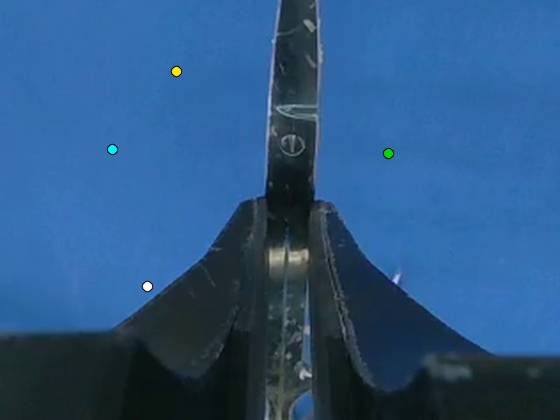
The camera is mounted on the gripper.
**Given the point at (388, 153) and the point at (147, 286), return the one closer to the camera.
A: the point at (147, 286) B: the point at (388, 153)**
B

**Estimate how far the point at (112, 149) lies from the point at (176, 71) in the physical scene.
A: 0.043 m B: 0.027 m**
A

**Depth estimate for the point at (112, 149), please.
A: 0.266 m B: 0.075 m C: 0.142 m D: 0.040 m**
A

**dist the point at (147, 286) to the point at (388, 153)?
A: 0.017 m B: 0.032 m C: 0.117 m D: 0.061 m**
C

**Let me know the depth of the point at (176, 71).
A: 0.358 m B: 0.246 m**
B

